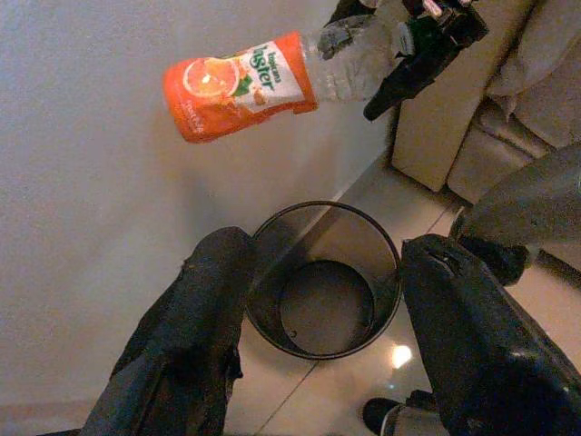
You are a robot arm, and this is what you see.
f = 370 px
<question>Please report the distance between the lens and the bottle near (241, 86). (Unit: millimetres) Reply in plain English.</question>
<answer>Around 261 millimetres.</answer>
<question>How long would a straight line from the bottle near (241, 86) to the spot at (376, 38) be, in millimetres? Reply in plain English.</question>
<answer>About 97 millimetres, straight-line.</answer>
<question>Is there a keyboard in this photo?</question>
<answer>No, there isn't.</answer>
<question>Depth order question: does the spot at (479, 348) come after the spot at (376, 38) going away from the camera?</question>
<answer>No.</answer>
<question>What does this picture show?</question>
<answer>A dark gripper holds a clear plastic bottle with an orange label near a round, open bin on a tiled floor.</answer>
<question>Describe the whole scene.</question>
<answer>Seen from above, a round bin stands on a shiny tiled floor beside a pale wall, with the dark fingers of a gripper in the foreground. Another dark gripper at the top holds a plastic bottle with an orange label. Some pale fabric or padding is visible on the right, and part of a dark shoe shows near the bottom.</answer>
